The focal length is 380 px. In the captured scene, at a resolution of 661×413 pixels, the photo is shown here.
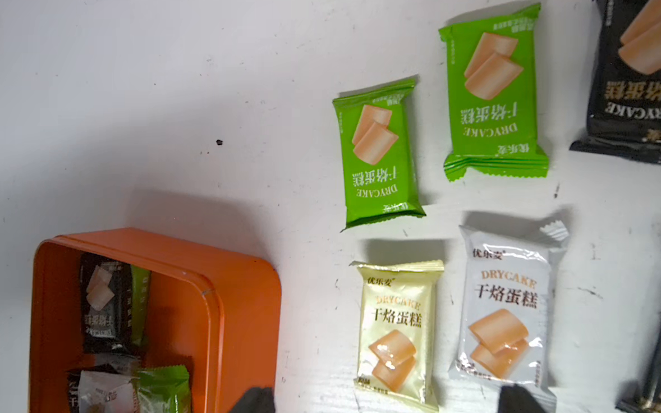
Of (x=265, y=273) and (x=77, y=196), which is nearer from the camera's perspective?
(x=265, y=273)

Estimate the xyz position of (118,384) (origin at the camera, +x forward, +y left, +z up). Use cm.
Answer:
(28.9, 14.4, -11.4)

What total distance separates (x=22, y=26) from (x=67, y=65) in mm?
92

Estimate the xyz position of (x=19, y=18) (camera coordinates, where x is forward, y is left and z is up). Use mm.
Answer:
(436, 321, 185)

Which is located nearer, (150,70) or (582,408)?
(582,408)

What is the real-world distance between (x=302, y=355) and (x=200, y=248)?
0.106 meters

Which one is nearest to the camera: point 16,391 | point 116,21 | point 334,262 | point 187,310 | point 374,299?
point 374,299

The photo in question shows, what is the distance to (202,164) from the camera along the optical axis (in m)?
0.309

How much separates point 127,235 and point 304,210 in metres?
0.152

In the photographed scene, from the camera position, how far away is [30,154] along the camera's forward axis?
0.430 metres

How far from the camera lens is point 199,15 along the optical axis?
1.002 feet

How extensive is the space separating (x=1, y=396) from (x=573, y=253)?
58.7cm

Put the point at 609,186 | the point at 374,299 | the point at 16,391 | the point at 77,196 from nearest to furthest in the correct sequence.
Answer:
1. the point at 609,186
2. the point at 374,299
3. the point at 77,196
4. the point at 16,391

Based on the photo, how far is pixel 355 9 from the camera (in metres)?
0.237

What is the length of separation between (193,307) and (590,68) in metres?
0.308

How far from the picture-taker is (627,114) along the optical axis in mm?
154

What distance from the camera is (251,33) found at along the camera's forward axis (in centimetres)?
28.0

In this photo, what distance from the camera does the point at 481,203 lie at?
20.2cm

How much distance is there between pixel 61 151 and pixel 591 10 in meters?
0.453

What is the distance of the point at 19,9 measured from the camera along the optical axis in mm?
435

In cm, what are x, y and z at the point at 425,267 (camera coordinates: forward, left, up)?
(20.9, -5.5, -3.2)

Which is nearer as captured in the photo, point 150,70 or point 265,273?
point 265,273

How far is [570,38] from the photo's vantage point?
17.5 centimetres
